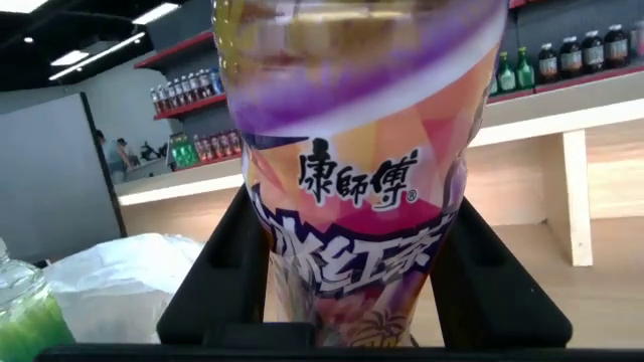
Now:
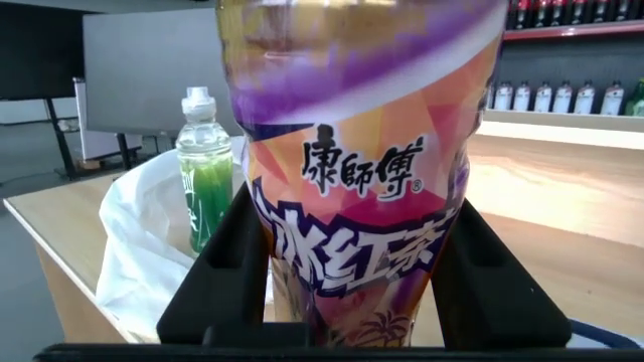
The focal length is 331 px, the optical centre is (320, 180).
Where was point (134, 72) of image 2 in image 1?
out of view
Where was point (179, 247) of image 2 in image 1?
out of view
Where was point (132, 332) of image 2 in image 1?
out of view
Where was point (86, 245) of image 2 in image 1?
out of view
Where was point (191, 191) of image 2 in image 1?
out of view
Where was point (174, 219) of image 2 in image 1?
out of view
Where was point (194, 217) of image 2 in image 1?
out of view
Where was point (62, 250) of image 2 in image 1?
out of view
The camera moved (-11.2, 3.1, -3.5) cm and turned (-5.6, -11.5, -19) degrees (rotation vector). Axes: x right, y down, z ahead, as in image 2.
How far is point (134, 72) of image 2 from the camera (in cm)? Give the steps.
In image 1: out of view, so can't triangulate
Depth ≈ 81.6 cm
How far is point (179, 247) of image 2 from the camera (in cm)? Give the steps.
In image 1: out of view, so can't triangulate
Depth ≈ 44.7 cm
